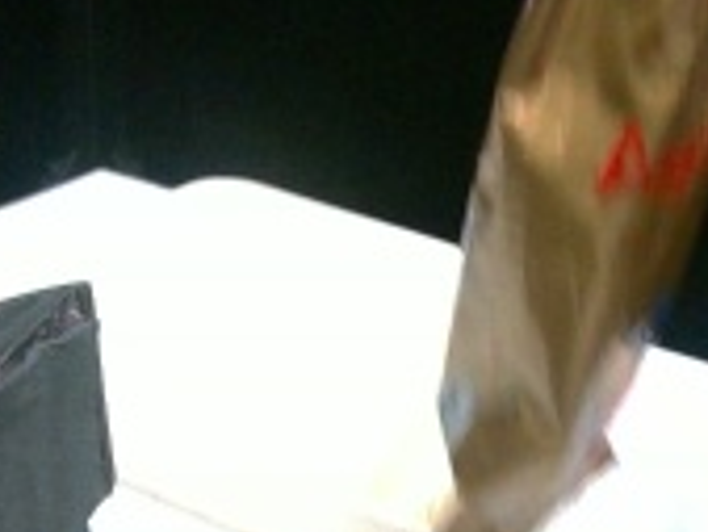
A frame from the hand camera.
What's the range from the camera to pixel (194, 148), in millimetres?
around 1452 mm
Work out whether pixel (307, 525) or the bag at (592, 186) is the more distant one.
pixel (307, 525)
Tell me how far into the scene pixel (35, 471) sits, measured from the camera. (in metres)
around 0.077 m
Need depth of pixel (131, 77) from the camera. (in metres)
around 1.472 m
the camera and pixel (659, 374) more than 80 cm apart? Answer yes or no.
no
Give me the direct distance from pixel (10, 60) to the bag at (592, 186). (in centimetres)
around 155.8 cm
